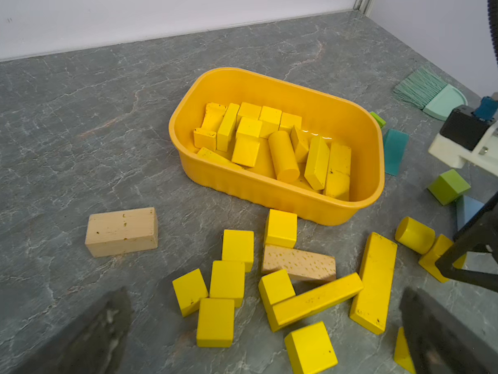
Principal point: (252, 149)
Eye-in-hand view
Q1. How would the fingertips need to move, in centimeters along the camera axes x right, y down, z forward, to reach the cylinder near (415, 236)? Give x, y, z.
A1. (17.4, 4.0, 21.3)

